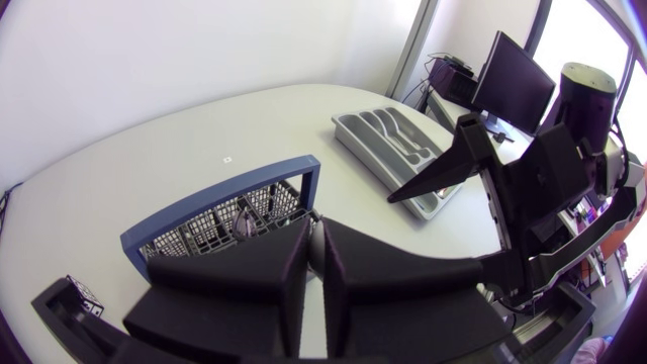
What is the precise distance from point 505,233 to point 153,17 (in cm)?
71.4

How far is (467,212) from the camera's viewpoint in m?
0.524

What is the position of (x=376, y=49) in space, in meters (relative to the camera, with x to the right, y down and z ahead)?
(0.320, -0.594, 1.036)

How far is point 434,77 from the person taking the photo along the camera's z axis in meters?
1.235

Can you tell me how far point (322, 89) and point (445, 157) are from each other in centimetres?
75.5

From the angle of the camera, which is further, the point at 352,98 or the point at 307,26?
the point at 352,98

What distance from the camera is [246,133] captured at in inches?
22.38

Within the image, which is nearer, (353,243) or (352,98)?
(353,243)

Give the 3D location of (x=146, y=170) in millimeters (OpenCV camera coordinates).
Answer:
(-376, 12, 413)

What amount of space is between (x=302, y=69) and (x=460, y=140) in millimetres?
789

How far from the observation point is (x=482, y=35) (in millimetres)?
1334

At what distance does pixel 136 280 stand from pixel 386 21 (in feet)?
4.276

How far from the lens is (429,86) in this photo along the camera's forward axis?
1267 millimetres

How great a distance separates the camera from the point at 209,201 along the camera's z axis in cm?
16.4

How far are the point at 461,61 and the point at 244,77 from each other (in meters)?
1.231

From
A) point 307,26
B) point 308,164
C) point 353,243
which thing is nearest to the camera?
point 353,243

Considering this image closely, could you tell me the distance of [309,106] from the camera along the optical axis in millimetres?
730

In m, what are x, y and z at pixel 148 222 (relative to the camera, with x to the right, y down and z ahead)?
(-0.128, 0.045, 0.139)

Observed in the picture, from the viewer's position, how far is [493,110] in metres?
0.975

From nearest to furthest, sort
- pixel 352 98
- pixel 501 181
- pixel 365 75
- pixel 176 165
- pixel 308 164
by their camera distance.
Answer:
pixel 501 181 → pixel 308 164 → pixel 176 165 → pixel 352 98 → pixel 365 75

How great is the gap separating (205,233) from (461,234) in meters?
0.550

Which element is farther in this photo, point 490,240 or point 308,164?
point 490,240

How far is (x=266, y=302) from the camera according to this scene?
0.129ft
